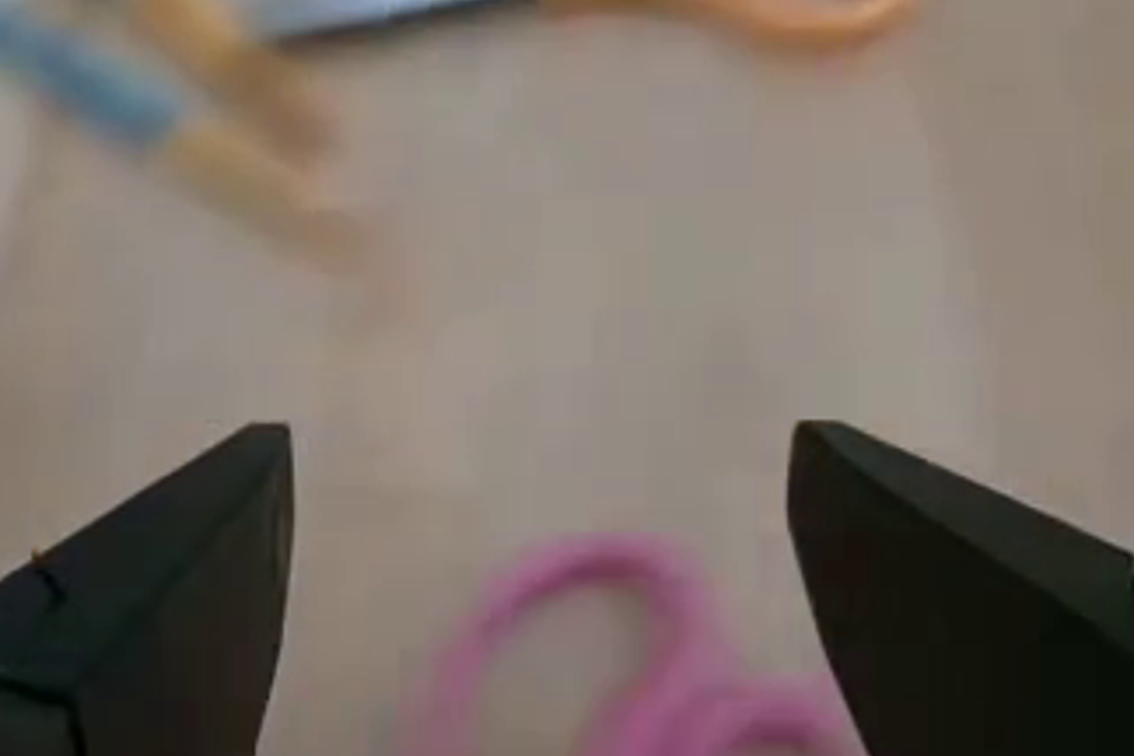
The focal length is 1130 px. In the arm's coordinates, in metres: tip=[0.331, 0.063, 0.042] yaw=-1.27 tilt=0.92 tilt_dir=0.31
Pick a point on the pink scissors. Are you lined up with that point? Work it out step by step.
Pink scissors: at (698, 715)
Where the gripper would land if lowered straight down: (519, 586)
Error right in the picture ≈ 0.021 m
Error up in the picture ≈ -0.015 m
Picture right, in the arm's axes = (cos(yaw), sin(yaw)) = (cos(-1.27), sin(-1.27)) = (0.296, -0.955)
Picture up, in the arm's axes = (-sin(yaw), cos(yaw)) = (0.955, 0.296)
Move = error right × picture right + error up × picture up = 0.021 × (0.296, -0.955) + (-0.015) × (0.955, 0.296) = (-0.008, -0.024) m
Target = tip + move = (0.331, 0.063) + (-0.008, -0.024) = (0.323, 0.039) m
Length of the move = √((-0.008)² + (-0.024)²) = 0.025 m
Lined up (within 0.02 m)? 0.025 ≥ 0.02, so no
